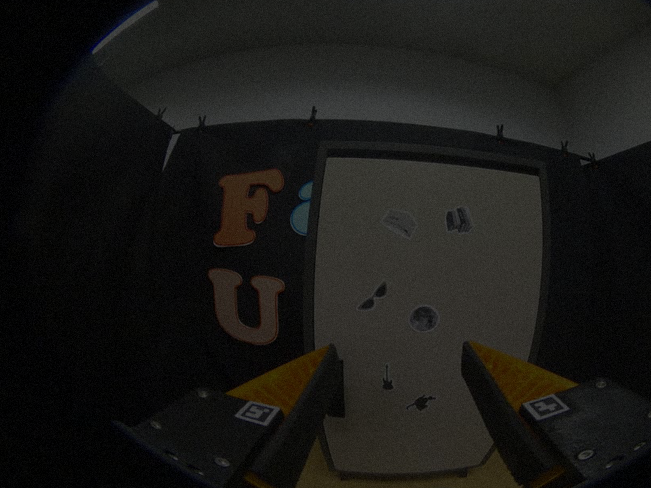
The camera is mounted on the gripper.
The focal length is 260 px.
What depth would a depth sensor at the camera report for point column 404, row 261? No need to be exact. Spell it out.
Thirty-four centimetres
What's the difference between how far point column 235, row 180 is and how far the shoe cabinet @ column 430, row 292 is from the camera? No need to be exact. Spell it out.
Sixty-one centimetres
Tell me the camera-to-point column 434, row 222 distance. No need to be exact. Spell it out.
Thirty-three centimetres
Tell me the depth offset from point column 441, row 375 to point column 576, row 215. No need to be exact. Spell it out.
Forty-five centimetres
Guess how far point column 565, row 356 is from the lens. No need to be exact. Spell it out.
Seventy-two centimetres
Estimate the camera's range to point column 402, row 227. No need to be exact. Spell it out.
Thirty-four centimetres
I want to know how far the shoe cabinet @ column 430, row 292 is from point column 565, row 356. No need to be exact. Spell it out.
One hundred thirteen centimetres
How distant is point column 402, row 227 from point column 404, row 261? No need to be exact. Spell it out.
Five centimetres
